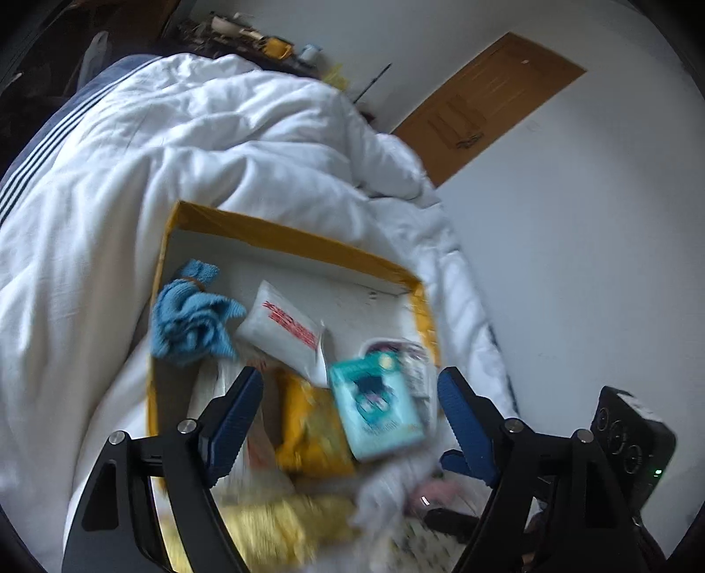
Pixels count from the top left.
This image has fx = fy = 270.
Find a yellow packet and give the pixel. It may not be in the frame, in which case answer 'missing'.
(312, 423)
Depth estimate for the spot at pixel (245, 300), please. Answer in a sentence.
In this image, the depth of the spot at pixel (245, 300) is roughly 21 cm.
At which pixel can you see a blue cloth, and how far away, in centimetres? It may not be in the frame, in which case answer 'missing'.
(193, 312), 12 cm
If you measured straight from the spot at pixel (560, 316) to the rumpled white duvet at (198, 141) with a ruler, what would you get? Answer in a sentence. It may not be in the frame, in which case answer 'missing'.
The straight-line distance between the spot at pixel (560, 316) and the rumpled white duvet at (198, 141) is 165 cm.
Does the photo show a teal tissue pack?
Yes
What's the straight distance from the spot at pixel (328, 244) over to the spot at pixel (272, 176)? Answer in a sentence.
A straight line from the spot at pixel (328, 244) to the spot at pixel (272, 176) would be 9 cm long.
